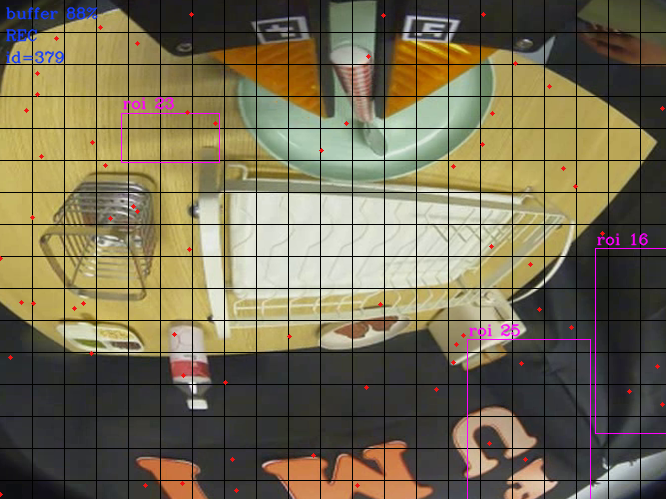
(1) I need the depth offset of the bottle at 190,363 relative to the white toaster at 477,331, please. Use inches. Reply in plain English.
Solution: My estimate is -6.2 in.
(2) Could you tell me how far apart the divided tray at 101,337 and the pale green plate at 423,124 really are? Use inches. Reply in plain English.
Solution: I'd say 24.6 in.
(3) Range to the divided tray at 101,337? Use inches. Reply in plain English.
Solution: I'd say 18.2 in.
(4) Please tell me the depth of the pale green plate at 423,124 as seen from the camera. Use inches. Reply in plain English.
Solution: About 10.3 in from the camera.
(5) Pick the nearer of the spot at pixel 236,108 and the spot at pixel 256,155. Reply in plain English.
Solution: Pretty sure it's the spot at pixel 236,108.
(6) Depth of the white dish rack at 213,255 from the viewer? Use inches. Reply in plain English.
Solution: Roughly 8.0 in from the viewpoint.
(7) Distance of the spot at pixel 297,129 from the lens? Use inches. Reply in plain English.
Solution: The camera is 9.6 in from the spot at pixel 297,129.
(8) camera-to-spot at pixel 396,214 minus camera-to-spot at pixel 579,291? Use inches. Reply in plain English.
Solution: Roughly -19.3 in.
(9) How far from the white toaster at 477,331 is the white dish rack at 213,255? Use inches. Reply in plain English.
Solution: I get 22.3 in.
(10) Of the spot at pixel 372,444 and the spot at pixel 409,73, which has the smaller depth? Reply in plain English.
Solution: The spot at pixel 409,73 is in front.
